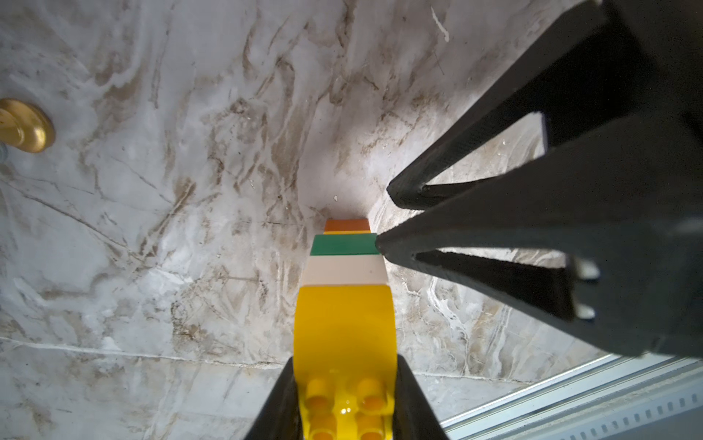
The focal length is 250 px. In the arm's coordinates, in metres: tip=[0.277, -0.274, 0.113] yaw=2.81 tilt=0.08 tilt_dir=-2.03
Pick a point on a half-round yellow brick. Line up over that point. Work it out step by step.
Half-round yellow brick: at (344, 323)
Where the gripper would land: (347, 368)
Gap right in the picture ≈ -0.002 m
Gap up in the picture ≈ 0.026 m
Picture right, in the arm's axes = (cos(yaw), sin(yaw)) = (cos(2.81), sin(2.81)) = (-0.946, 0.326)
Picture up, in the arm's axes = (-sin(yaw), cos(yaw)) = (-0.326, -0.946)
Move = gap right * picture right + gap up * picture up = -0.002 * (-0.946, 0.326) + 0.026 * (-0.326, -0.946) = (-0.007, -0.025) m
Target = tip + move = (0.277, -0.274) + (-0.007, -0.025) = (0.270, -0.299) m
Distance to move = sqrt((-0.007)^2 + (-0.025)^2) = 0.026 m
Lined up to begin with (within 0.02 m)? 0.026 >= 0.02, so no
